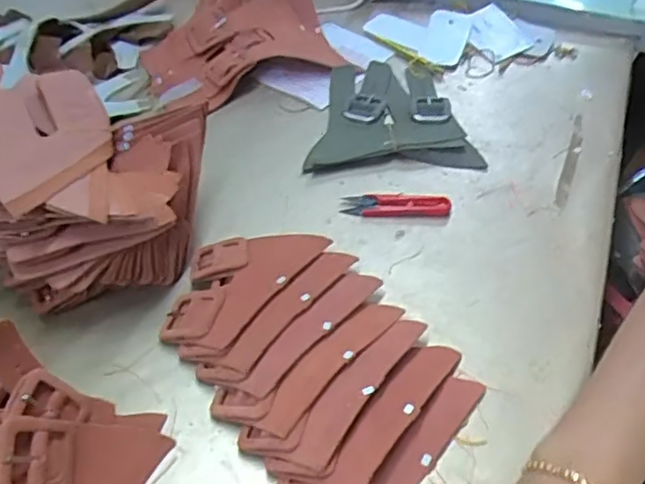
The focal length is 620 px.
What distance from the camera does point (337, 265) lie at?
1.738 feet

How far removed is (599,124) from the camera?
66.5cm

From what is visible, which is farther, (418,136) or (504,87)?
(504,87)

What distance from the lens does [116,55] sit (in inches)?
29.40

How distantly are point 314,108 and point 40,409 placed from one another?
0.436 m

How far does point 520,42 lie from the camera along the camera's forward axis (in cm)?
75.7

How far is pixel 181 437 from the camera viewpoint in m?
0.444

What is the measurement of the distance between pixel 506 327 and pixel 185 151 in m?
0.300

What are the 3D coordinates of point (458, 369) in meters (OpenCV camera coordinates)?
(0.103, 0.096, 0.475)

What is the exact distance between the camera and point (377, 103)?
68.0cm

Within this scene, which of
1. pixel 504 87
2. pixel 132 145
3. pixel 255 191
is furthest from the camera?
pixel 504 87

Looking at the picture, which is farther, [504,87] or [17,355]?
[504,87]

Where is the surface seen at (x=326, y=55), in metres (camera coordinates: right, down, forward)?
(0.004, -0.216, 0.723)

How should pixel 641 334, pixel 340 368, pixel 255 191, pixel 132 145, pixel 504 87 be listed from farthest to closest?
1. pixel 504 87
2. pixel 255 191
3. pixel 132 145
4. pixel 340 368
5. pixel 641 334

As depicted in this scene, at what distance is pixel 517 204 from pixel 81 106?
40.0 centimetres

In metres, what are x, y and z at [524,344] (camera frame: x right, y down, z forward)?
(0.158, 0.081, 0.493)

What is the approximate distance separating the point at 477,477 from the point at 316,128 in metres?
0.399

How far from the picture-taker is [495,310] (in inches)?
20.27

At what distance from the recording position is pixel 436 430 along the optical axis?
44.2 cm

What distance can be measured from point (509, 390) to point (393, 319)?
10.0cm

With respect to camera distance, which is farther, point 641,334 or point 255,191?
point 255,191

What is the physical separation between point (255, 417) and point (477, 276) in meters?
0.229

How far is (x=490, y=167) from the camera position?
62.4 cm
